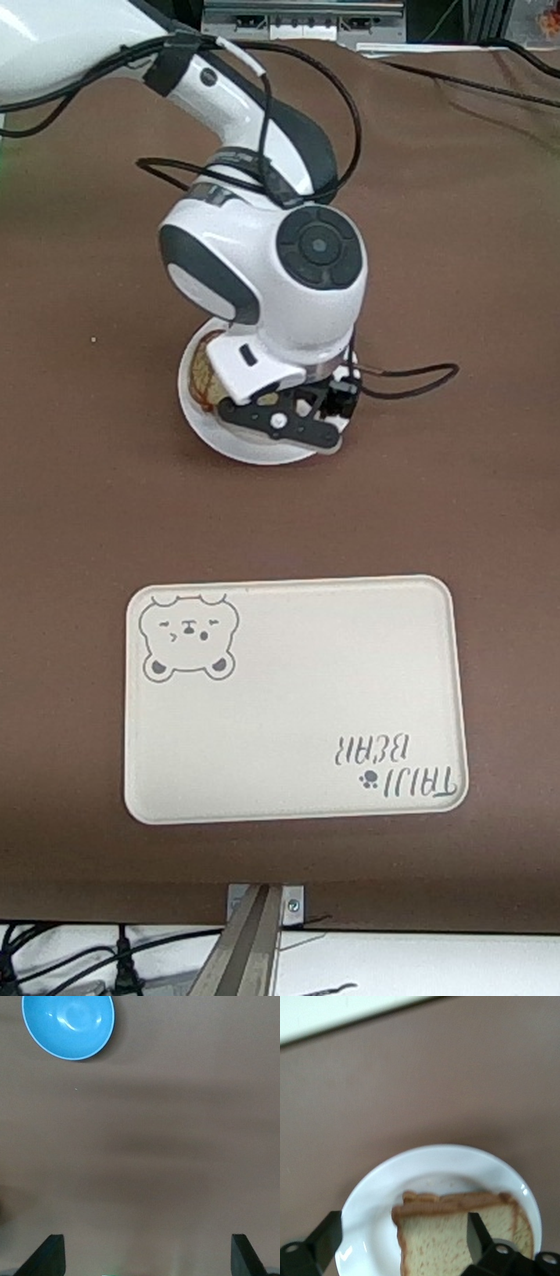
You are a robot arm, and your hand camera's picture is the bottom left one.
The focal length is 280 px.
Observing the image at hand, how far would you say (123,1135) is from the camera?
0.54 meters

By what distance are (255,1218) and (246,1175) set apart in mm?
108

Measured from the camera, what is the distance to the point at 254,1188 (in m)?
0.55

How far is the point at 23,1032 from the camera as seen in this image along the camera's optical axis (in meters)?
0.49

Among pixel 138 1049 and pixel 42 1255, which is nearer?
pixel 42 1255

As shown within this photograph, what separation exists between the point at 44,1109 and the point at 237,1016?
1.231 ft

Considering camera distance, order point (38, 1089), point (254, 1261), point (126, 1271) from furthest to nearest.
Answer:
1. point (126, 1271)
2. point (38, 1089)
3. point (254, 1261)

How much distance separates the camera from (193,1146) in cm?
53.1

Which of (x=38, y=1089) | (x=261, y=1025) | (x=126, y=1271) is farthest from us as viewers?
(x=126, y=1271)

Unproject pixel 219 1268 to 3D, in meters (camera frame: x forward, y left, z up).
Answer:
(0.634, -0.183, -0.305)

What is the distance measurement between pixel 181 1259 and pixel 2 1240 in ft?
1.32

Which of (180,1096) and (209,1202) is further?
(209,1202)

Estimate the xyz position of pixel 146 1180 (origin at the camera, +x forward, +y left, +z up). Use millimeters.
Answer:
(567, -14, -89)

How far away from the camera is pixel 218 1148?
527 millimetres

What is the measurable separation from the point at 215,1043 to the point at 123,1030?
155mm

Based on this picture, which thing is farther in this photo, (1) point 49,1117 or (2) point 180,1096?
(1) point 49,1117

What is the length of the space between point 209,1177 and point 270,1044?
0.883ft

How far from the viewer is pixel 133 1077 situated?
1.623ft

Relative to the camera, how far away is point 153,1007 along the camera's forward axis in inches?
17.74

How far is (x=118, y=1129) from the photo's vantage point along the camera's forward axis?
53.3cm

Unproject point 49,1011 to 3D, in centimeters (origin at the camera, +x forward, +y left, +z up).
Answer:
(44.9, 13.9, 19.4)

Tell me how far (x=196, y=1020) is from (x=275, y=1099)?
19.7cm

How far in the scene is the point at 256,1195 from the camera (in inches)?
21.90
